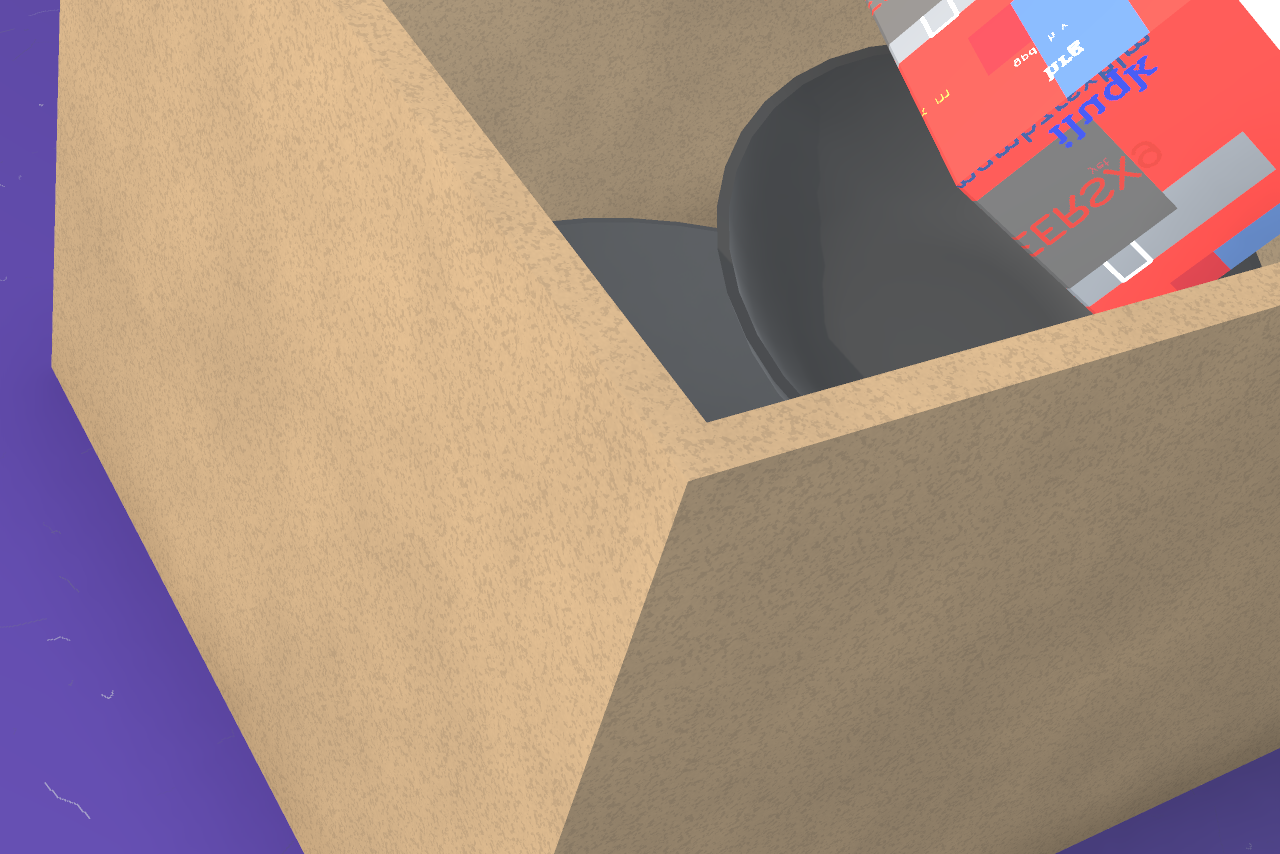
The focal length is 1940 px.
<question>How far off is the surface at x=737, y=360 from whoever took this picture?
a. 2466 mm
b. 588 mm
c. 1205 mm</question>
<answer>b</answer>
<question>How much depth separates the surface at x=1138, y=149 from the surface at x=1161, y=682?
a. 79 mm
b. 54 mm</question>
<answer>a</answer>
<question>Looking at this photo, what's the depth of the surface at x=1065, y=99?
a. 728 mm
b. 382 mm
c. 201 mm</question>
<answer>b</answer>
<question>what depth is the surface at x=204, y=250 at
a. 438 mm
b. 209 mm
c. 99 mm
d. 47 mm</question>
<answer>a</answer>
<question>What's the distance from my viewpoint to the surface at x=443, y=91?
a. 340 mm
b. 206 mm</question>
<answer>a</answer>
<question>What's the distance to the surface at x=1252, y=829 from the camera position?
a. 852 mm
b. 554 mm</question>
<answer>b</answer>
